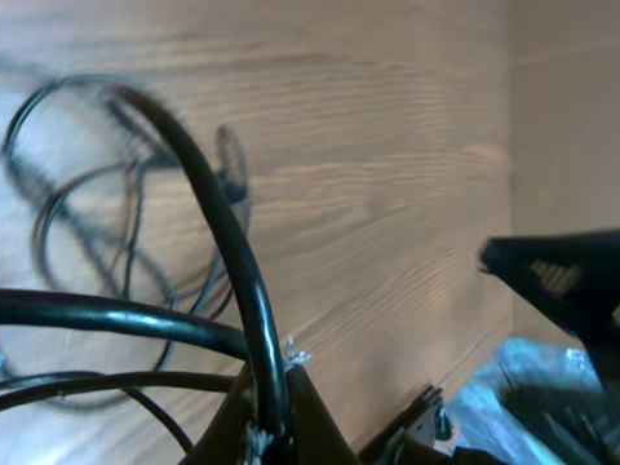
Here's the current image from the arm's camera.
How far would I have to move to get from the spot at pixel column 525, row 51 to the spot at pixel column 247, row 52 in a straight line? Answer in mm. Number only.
709
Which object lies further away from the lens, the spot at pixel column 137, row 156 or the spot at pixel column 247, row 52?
spot at pixel column 247, row 52
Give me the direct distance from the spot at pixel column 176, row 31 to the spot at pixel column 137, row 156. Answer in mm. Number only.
106
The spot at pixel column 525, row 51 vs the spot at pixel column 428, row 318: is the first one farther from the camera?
yes
